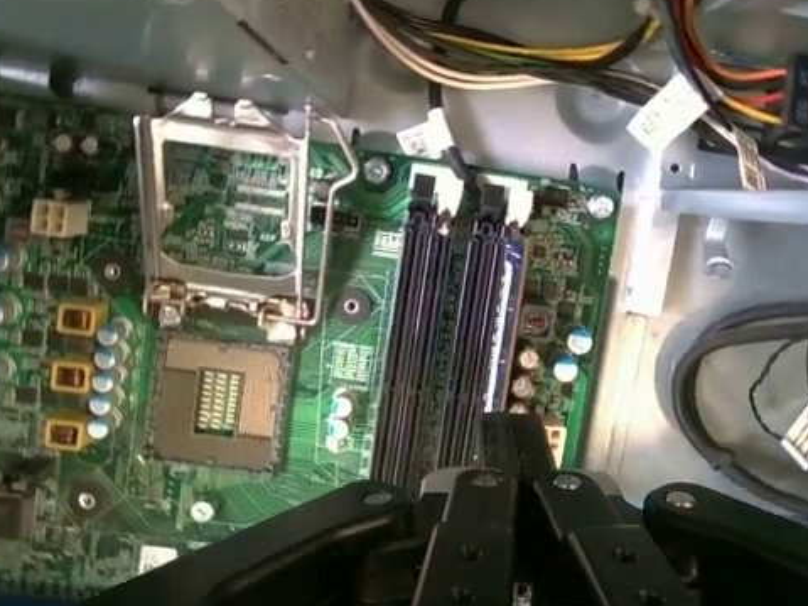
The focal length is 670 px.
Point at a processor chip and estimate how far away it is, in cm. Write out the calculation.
Location: (218, 409)
Endpoints: (155, 395), (282, 411)
Size in pixels = √((282 − 155)² + (411 − 395)²) = 128 px
Physical size ≈ 4.0 cm
Distance from the camera = focal length × physical size ÷ size in pixels = 670 × 4.0 ÷ 128 = 20.9 cm
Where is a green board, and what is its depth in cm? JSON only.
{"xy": [34, 514], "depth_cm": 21.3}
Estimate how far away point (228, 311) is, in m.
0.209
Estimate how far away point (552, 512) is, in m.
0.108
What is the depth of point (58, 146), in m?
0.190
